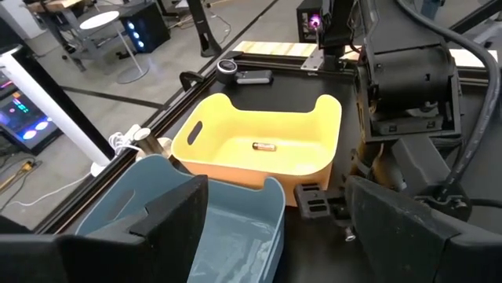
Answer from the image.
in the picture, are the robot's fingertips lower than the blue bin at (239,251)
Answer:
No.
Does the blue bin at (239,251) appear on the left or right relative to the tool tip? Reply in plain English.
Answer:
Relative to the gripper, the blue bin at (239,251) is on the left.
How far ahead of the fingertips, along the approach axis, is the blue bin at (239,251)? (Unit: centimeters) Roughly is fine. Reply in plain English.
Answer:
In the gripper's forward direction, the gap from the tips to the blue bin at (239,251) measures 24 cm.
